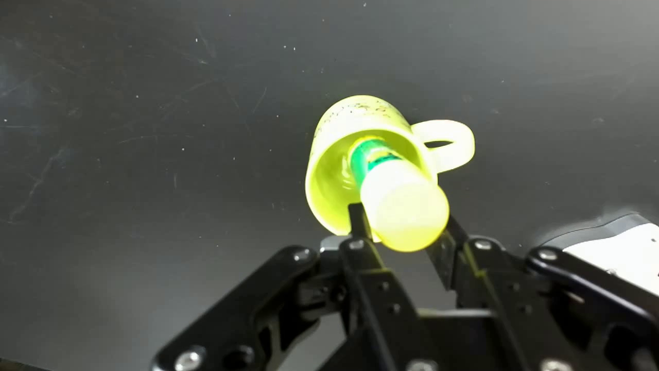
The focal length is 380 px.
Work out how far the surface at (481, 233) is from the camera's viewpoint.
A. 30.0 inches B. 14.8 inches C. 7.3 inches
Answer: B
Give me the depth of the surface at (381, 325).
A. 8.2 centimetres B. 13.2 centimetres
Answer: A
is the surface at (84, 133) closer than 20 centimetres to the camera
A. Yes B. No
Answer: B
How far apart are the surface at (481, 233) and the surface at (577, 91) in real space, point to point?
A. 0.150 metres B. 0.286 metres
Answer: A
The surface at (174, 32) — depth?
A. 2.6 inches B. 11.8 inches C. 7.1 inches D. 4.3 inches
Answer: B
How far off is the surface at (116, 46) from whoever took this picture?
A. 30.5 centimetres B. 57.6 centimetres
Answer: A
